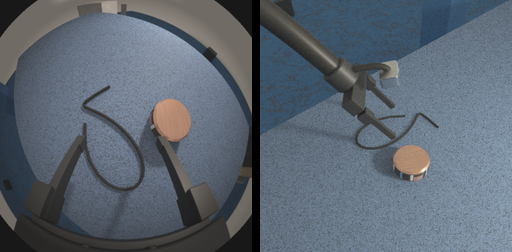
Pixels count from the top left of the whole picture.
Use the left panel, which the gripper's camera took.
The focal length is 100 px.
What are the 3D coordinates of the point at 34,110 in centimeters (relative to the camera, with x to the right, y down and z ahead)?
(-27.1, -4.7, 18.6)

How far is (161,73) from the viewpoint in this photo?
22.2cm

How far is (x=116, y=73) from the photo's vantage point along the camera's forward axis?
0.215 m

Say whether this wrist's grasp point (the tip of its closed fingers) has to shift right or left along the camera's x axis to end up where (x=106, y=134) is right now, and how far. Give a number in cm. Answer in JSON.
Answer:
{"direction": "left", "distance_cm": 3.1}

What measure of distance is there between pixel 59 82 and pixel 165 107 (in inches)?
10.93

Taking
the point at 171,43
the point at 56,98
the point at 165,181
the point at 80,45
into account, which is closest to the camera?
the point at 165,181

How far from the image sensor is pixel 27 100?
192mm

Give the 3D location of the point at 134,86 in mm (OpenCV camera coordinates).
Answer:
(19, -92, 208)

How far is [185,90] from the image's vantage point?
0.215 meters

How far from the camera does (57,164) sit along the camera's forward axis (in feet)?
0.538

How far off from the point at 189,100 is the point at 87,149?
0.271 meters

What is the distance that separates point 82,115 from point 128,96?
108 millimetres

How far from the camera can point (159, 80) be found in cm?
21.7

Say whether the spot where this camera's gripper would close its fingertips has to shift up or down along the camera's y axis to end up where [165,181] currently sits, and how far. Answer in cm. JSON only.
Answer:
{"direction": "down", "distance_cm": 10.0}

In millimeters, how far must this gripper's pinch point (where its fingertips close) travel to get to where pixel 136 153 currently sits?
69

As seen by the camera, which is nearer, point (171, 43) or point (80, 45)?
point (80, 45)

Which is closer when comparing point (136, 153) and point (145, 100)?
point (136, 153)

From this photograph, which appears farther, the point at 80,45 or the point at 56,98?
the point at 80,45

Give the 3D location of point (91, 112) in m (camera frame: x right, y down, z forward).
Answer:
(-0.073, -0.029, 0.191)

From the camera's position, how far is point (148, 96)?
20.4 centimetres

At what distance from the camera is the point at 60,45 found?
25.0 centimetres

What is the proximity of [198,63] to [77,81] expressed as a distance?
0.448 metres

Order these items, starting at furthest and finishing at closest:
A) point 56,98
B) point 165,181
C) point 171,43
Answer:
1. point 171,43
2. point 56,98
3. point 165,181

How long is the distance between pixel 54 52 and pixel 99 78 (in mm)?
315

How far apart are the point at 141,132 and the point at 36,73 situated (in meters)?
0.447

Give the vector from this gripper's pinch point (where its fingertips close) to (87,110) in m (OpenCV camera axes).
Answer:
(-0.076, -0.053, 0.067)

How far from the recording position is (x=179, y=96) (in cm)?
21.0
